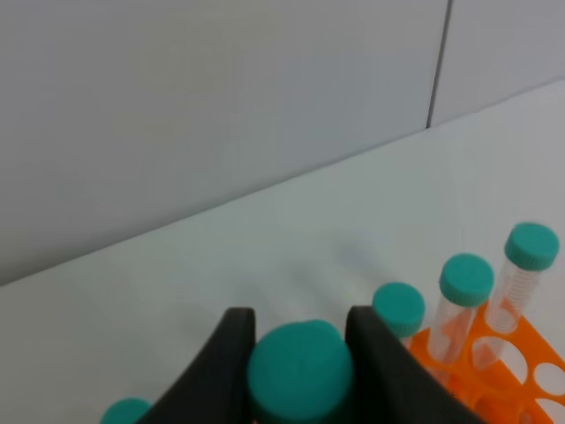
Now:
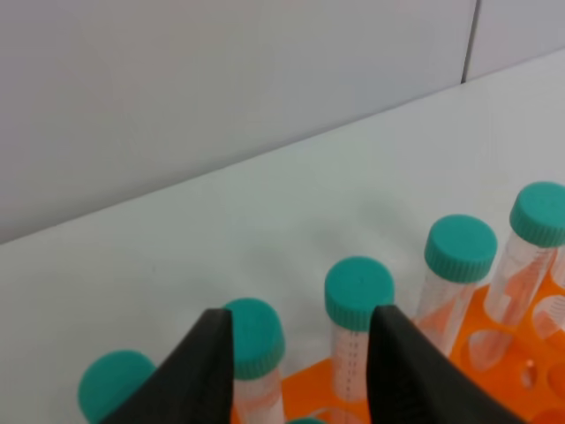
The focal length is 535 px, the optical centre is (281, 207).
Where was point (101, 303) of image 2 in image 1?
[97, 336]
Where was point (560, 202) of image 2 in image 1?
[476, 273]
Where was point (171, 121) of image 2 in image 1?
[160, 167]
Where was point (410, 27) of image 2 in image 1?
[378, 78]
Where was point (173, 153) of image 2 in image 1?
[162, 194]
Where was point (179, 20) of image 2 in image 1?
[168, 81]
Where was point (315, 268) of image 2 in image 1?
[289, 304]
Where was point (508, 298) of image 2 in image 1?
[443, 343]
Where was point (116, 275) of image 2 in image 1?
[110, 309]
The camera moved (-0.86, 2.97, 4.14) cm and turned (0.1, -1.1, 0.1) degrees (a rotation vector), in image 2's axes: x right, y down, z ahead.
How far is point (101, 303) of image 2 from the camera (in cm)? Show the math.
In image 1: (97, 336)
Lens distortion: small
Corrected for the turn = (97, 336) rotated by (-0.1, 1.1, -0.1) degrees = (109, 336)
Disparity in y = 336 - 303 = 33 px
Pixels from centre = 336 - 207 = 129 px
Depth = (focal length * move down - pixels from centre * move ahead) / disparity = (535 * 2.97 - 129 * 4.14) / 33 = (1588.95 - 534.06) / 33 = 1054.89 / 33 = 32.0 cm
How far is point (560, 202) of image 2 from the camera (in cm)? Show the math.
In image 1: (476, 273)
Lens distortion: small
Corrected for the turn = (476, 273) rotated by (-0.1, 1.1, -0.1) degrees = (488, 274)
Disparity in x = 488 - 560 = -72 px
Pixels from centre = 488 - 281 = 207 px
Depth = (focal length * move right - pixels from centre * move ahead) / disparity = (535 * (-0.86) - 207 * 4.14) / (-72) = (-460.1 - 856.98) / (-72) = -1317.08 / (-72) = 18.3 cm
